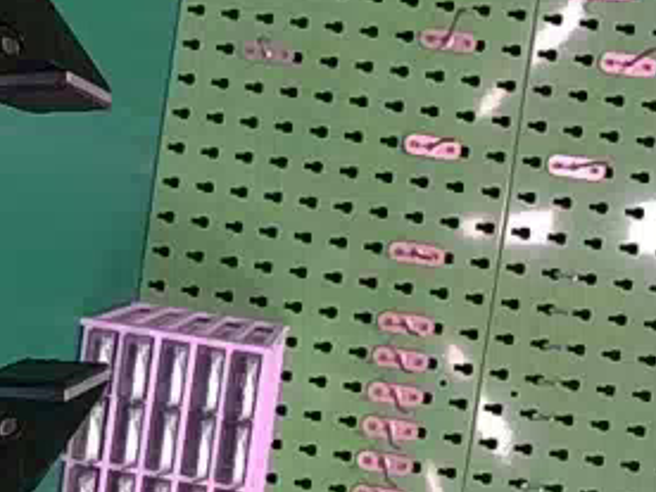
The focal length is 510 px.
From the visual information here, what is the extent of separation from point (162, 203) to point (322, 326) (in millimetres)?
288

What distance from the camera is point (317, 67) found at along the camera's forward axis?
28.23 inches

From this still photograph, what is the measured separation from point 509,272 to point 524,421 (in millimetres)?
211

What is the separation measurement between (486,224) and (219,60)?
444 mm

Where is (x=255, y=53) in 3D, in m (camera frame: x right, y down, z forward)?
(-0.103, -0.273, 0.721)

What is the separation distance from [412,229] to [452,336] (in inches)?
6.31

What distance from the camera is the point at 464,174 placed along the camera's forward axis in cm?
71.2

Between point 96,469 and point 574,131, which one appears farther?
point 574,131

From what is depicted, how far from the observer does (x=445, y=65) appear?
708 mm

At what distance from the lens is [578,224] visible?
707 millimetres

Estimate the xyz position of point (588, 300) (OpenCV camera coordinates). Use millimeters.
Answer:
(361, 76, 710)

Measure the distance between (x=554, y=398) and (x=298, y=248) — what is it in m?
0.41

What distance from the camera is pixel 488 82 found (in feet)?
2.31

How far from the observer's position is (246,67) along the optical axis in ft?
2.37

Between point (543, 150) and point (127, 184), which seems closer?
point (127, 184)

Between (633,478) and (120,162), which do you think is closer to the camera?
(120,162)

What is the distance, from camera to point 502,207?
2.333ft

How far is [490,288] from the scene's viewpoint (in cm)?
71.6

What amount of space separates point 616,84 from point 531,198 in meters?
0.19

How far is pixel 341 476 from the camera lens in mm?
735

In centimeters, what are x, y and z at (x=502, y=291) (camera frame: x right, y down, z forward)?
(24.4, 6.3, 71.5)
